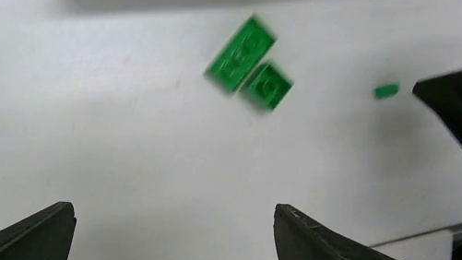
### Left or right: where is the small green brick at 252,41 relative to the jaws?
Right

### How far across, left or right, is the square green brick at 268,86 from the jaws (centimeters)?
Right: 8.0 cm

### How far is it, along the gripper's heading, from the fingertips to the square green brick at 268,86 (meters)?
0.184 m

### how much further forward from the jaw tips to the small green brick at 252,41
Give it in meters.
0.213 m

